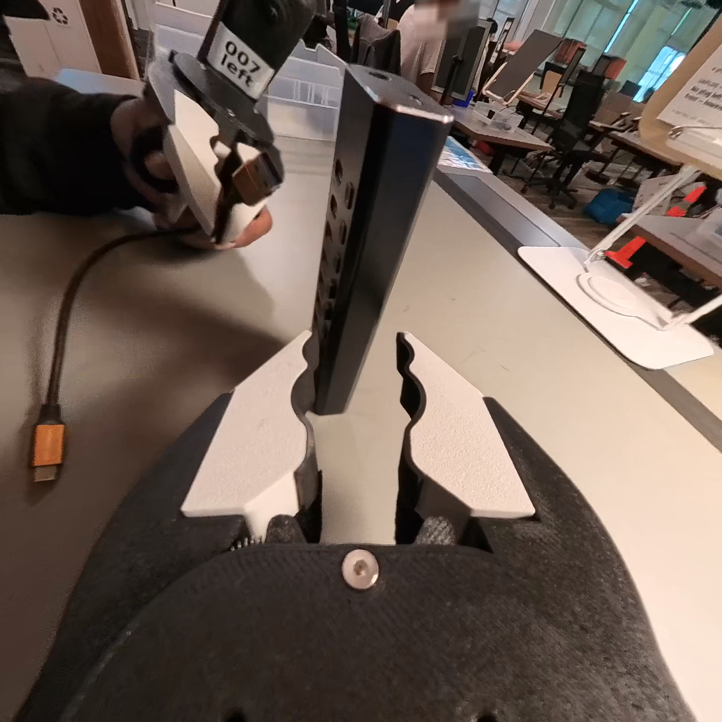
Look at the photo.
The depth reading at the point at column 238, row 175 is 13.8cm.
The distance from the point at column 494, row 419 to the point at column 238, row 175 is 14.7cm.
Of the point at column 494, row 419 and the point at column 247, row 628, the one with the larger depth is the point at column 494, row 419.
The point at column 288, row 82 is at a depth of 46.9cm.
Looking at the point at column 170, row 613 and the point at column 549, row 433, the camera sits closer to the point at column 170, row 613.
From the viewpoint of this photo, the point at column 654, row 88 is 447.1cm away.
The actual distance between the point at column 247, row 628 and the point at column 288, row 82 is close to 64.0cm.
